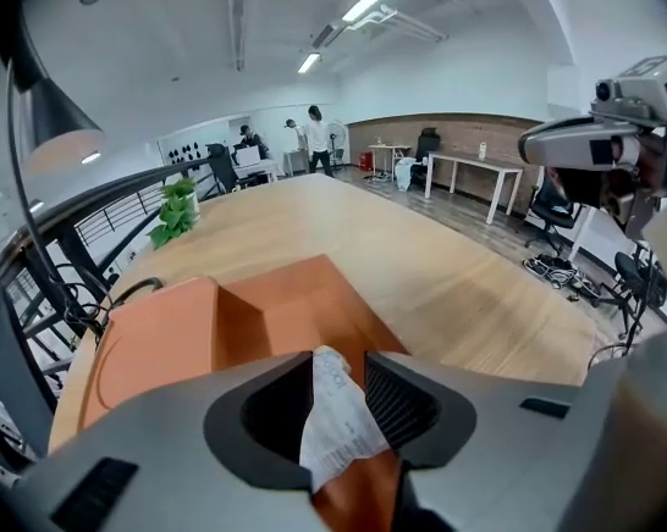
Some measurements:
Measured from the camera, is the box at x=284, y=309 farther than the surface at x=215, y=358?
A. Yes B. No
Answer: A
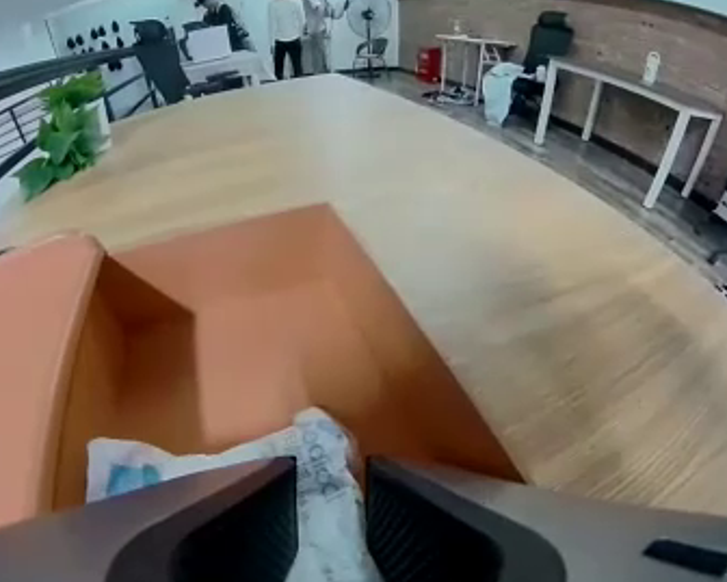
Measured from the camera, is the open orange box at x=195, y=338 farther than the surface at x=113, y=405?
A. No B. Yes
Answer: B
